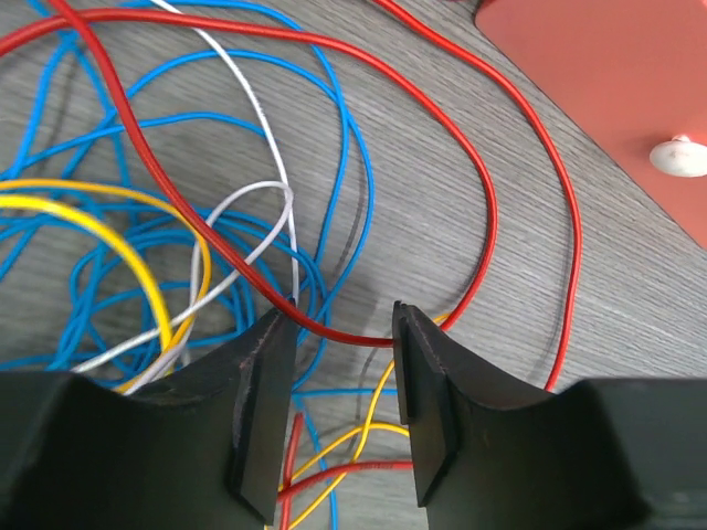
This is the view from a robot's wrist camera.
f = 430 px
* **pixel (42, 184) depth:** 118 mm
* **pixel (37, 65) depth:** 122 mm
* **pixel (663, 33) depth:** 126 mm
